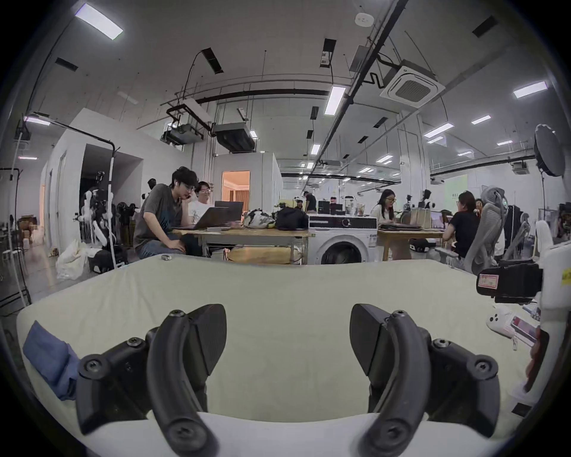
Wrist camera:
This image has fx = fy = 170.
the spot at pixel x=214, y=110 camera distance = 15.5 ft.
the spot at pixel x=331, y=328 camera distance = 1.3 ft.
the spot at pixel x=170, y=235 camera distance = 3.7 ft.
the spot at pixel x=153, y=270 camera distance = 2.2 ft.
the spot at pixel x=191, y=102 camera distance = 9.0 ft.
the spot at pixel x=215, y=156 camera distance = 19.0 ft.
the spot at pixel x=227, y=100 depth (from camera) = 15.6 ft.
